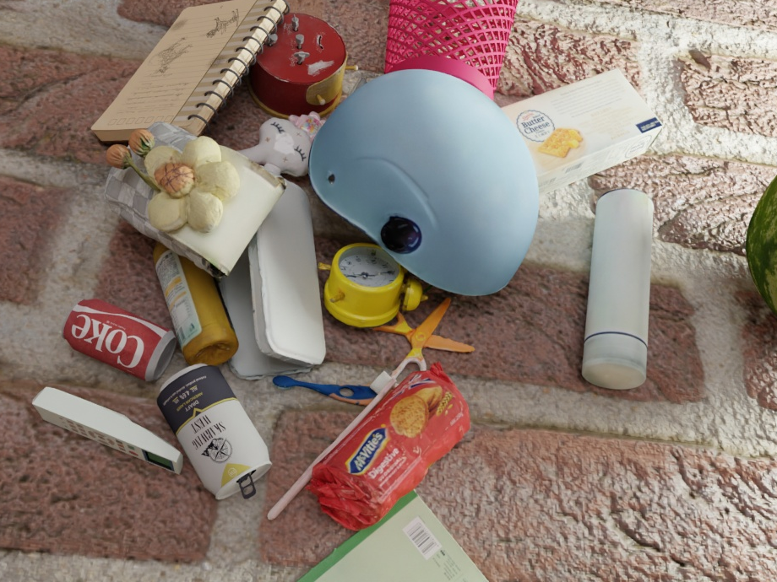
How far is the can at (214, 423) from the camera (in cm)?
71.2
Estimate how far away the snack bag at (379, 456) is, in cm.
73.0
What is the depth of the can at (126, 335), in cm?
74.3
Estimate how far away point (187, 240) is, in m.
0.674
